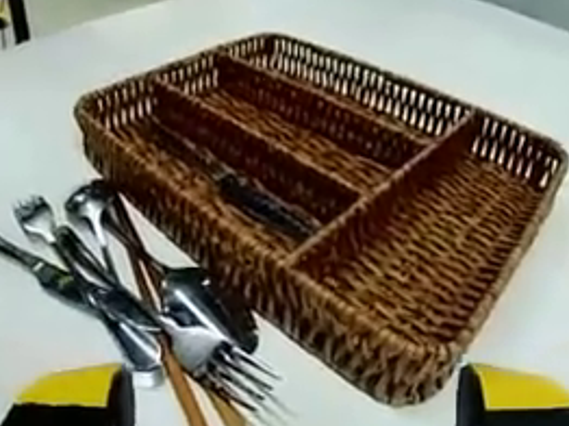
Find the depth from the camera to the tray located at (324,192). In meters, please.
0.32 meters
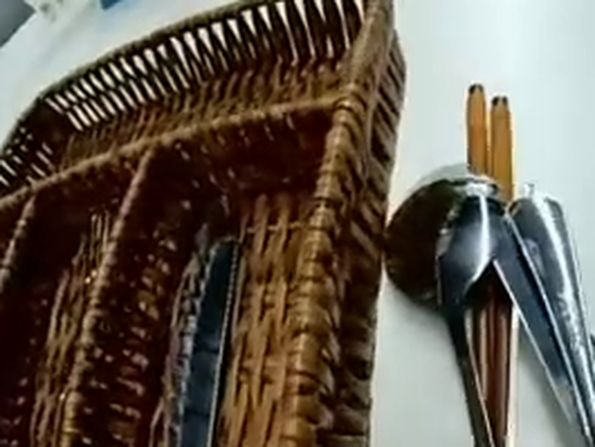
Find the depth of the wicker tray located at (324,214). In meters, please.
0.13 meters
